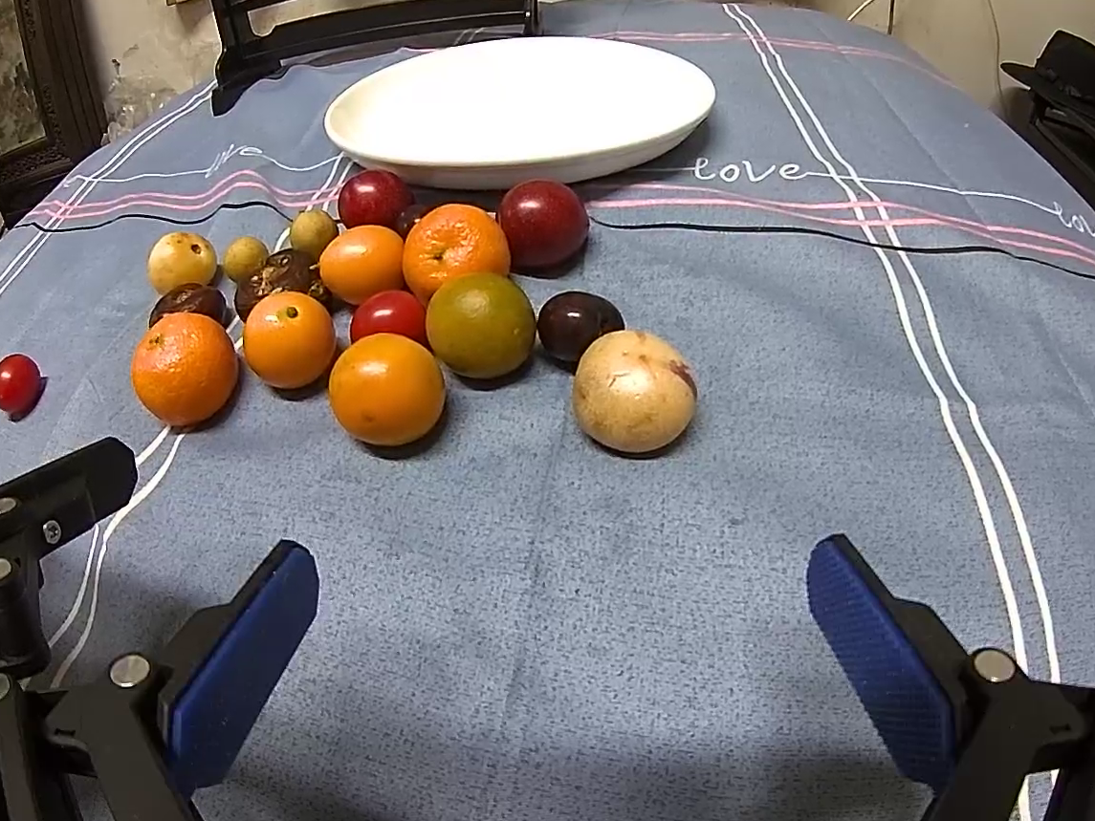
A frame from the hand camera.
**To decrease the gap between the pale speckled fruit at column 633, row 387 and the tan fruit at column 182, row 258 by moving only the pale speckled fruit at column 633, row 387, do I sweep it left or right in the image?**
left

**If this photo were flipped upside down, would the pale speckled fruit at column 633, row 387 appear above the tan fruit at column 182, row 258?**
yes

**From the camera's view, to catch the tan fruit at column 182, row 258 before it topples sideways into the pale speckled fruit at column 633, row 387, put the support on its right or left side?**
right

